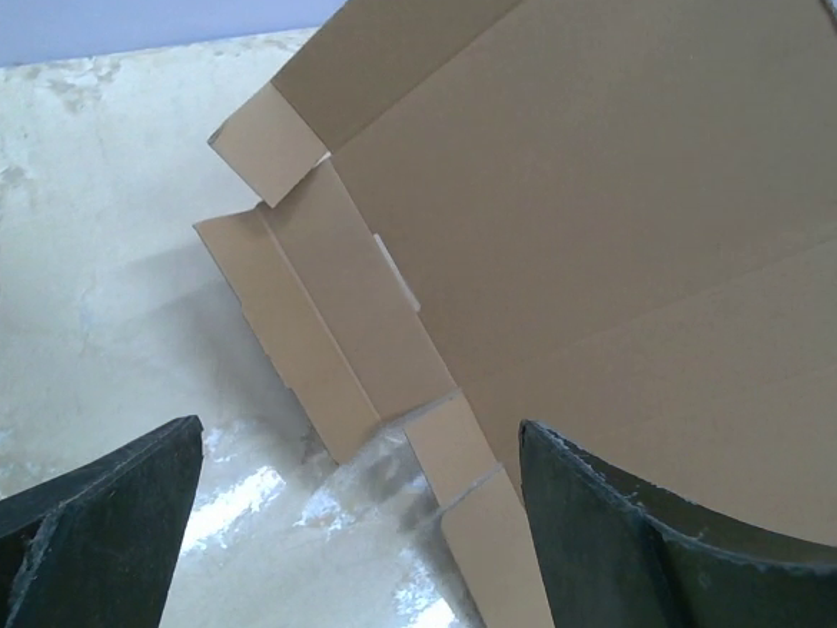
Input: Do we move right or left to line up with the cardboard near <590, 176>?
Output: Easy: right.
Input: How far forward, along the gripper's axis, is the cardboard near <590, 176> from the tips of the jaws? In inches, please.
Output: About 7.0 in.
